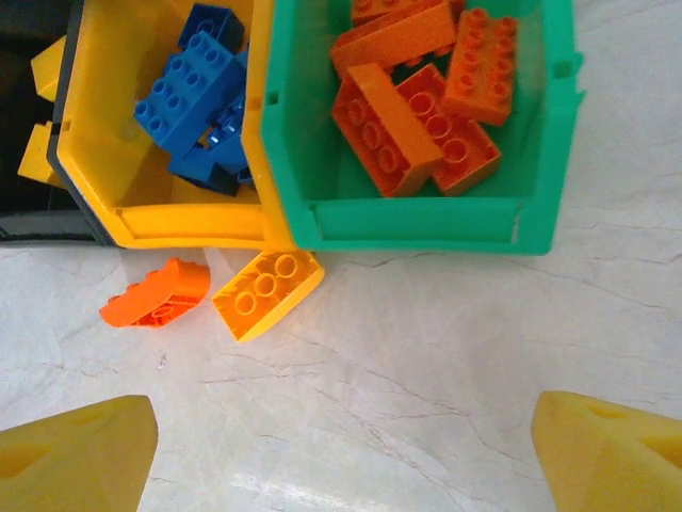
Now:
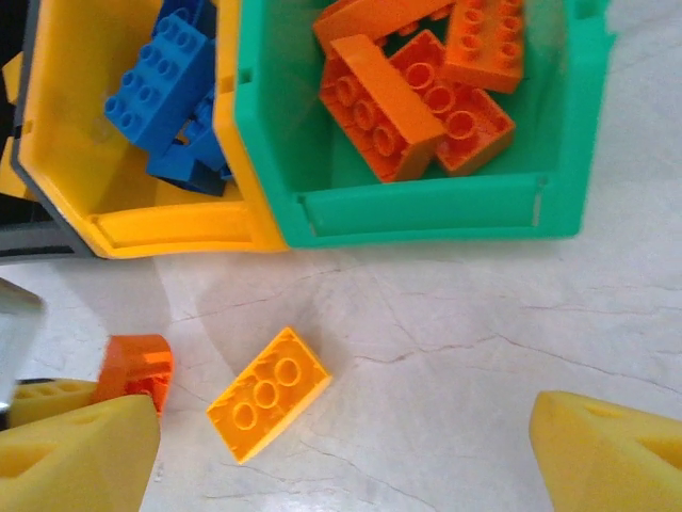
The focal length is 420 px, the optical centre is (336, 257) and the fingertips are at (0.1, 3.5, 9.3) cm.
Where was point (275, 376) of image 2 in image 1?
[275, 270]
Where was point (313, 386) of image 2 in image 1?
[307, 276]
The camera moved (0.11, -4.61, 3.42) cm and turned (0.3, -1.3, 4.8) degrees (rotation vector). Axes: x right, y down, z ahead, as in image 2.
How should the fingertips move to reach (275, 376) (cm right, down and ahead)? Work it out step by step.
Match in image 1: (275, 270)
Lens distortion: small
Corrected for the turn = (275, 270) rotated by (-0.3, 1.3, -4.8) degrees = (286, 277)
Shift in y = 277 - 376 = -99 px
Pixels from centre = 277 - 257 = 20 px
Depth = (focal length * move down - pixels from centre * move ahead) / shift = (420 * (-4.61) - 20 * 3.42) / (-99) = (-1936.2 - 68.4) / (-99) = -2004.6 / (-99) = 20.2 cm
Right of the camera = (x - centre x) * depth / focal length = (275 - 336) * 20.2 / 420 = -2.9 cm
Down from the camera = (y - centre y) * depth / focal length = (376 - 257) * 20.2 / 420 = 5.7 cm
Offset = (right, down, depth) - fingertips = (-2.9, 5.7, 20.2) - (0.1, 3.5, 9.3) = (-3.0, 2.2, 10.9) cm
Between the fingers? no
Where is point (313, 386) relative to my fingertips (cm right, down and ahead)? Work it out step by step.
Match in image 1: (307, 276)
Lens distortion: small
Corrected for the turn = (307, 276) rotated by (-0.3, 1.3, -4.8) degrees = (318, 280)
Shift in y = 280 - 386 = -106 px
Pixels from centre = 280 - 257 = 23 px
Depth = (focal length * move down - pixels from centre * move ahead) / shift = (420 * (-4.61) - 23 * 3.42) / (-106) = (-1936.2 - 78.66) / (-106) = -2014.86 / (-106) = 19.0 cm
Right of the camera = (x - centre x) * depth / focal length = (313 - 336) * 19.0 / 420 = -1.0 cm
Down from the camera = (y - centre y) * depth / focal length = (386 - 257) * 19.0 / 420 = 5.8 cm
Offset = (right, down, depth) - fingertips = (-1.0, 5.8, 19.0) - (0.1, 3.5, 9.3) = (-1.1, 2.3, 9.7) cm
Between the fingers? no
